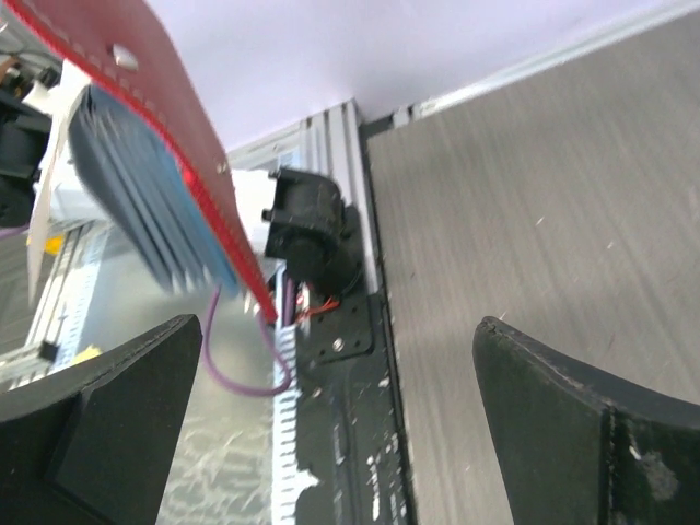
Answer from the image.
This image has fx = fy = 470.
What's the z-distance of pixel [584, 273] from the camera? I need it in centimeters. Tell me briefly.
About 43.2 cm.
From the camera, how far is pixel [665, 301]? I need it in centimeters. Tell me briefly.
Around 39.2 cm.
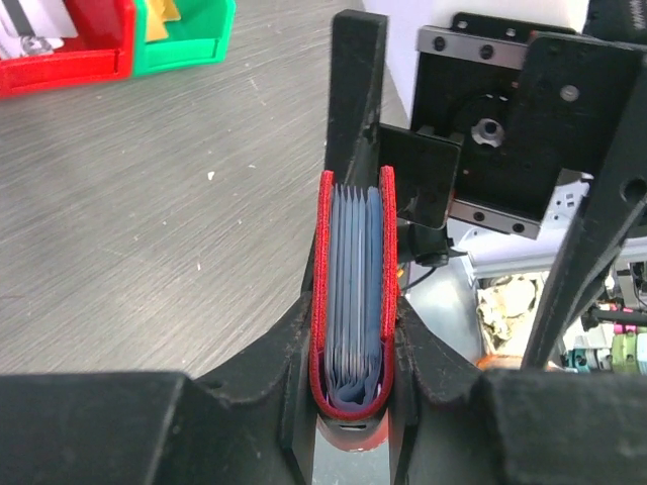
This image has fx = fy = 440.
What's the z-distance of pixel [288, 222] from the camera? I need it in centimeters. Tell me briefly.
About 59.0 cm.
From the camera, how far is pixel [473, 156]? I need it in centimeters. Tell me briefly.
Around 19.7 cm.
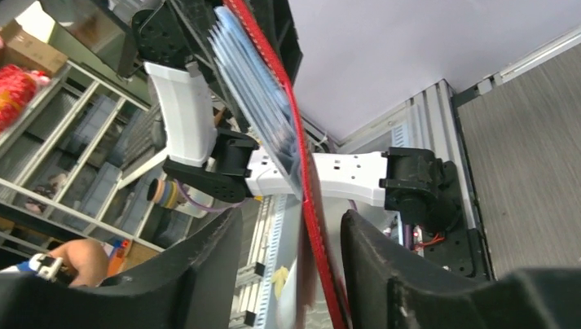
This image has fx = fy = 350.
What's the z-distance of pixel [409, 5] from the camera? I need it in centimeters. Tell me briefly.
About 60.6 cm.
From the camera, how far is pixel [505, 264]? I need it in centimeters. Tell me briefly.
Around 43.4 cm.
